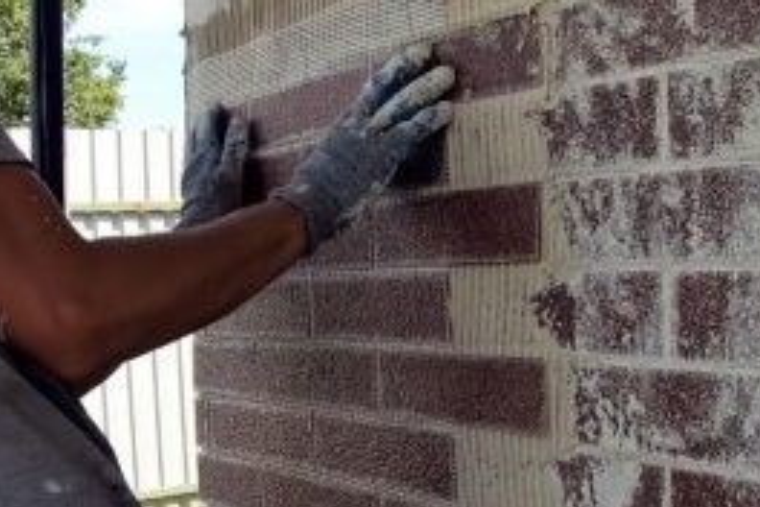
* **the gray work glove at pixel 369,142 camera range (meters):** 1.84
